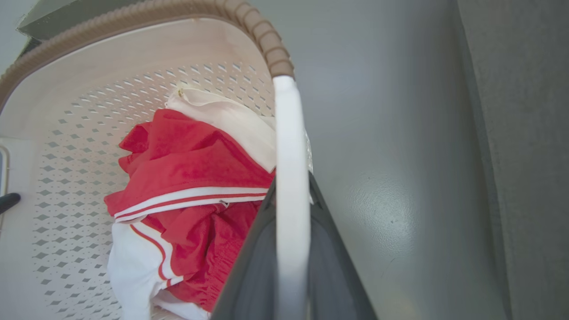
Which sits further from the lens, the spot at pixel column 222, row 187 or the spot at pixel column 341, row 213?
The spot at pixel column 341, row 213.
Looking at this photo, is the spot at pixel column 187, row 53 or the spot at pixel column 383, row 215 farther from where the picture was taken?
The spot at pixel column 383, row 215.
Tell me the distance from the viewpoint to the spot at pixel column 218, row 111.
19.3 centimetres.
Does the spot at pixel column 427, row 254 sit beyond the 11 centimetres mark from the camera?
Yes.
